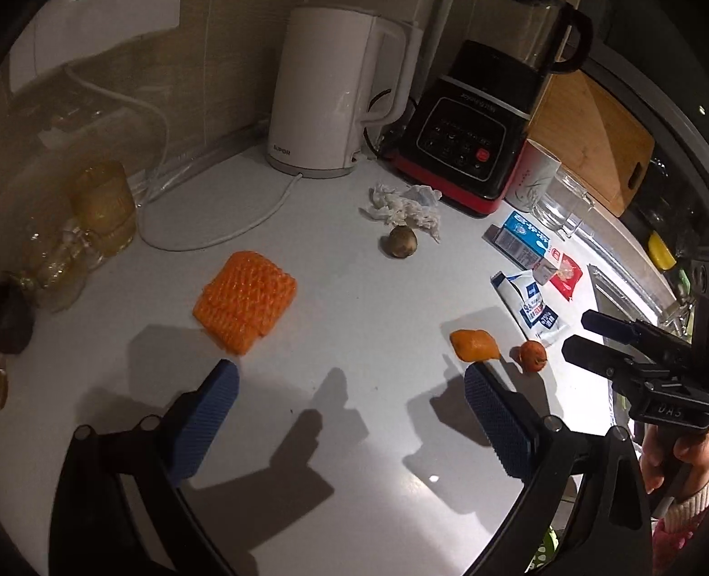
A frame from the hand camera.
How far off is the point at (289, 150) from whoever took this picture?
Maybe 13.7 inches.

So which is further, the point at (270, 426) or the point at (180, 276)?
Probably the point at (180, 276).

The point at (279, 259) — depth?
10.7 inches.

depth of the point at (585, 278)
The point at (585, 278) sits about 16.1 inches away.

